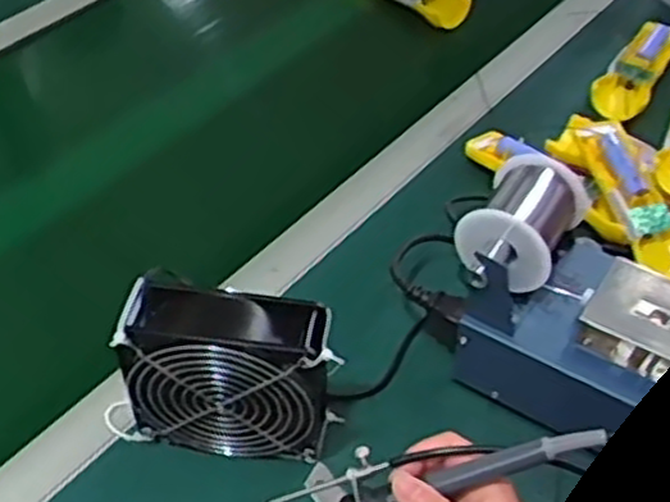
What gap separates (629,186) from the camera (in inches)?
26.37

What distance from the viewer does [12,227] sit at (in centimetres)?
106.5

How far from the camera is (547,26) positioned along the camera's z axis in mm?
859

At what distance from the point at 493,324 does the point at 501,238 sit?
0.057 metres

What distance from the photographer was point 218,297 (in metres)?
0.522

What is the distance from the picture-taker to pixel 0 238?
1.050 meters

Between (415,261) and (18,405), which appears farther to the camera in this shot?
(18,405)

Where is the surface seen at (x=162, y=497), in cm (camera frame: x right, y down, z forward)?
(-11.0, 15.6, 56.2)

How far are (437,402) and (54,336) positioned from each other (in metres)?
0.362

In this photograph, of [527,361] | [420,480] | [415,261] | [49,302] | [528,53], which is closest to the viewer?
[420,480]

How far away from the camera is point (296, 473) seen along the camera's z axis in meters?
0.569

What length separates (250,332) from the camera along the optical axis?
518 mm

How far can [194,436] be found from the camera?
57.5cm

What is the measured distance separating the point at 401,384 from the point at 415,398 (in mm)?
14

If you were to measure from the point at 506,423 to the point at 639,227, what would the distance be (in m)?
0.183

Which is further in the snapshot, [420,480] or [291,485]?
[291,485]

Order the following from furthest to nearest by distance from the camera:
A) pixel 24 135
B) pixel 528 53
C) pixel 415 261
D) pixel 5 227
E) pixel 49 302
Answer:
pixel 24 135, pixel 5 227, pixel 528 53, pixel 49 302, pixel 415 261

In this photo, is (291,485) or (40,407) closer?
(291,485)

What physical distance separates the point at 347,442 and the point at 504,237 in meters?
0.169

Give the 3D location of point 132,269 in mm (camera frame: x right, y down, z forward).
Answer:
(-265, 24, 1165)

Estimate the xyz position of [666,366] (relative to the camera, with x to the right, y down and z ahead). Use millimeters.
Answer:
(199, 70, 517)

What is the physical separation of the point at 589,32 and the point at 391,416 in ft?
1.561

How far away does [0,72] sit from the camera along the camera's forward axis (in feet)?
3.557
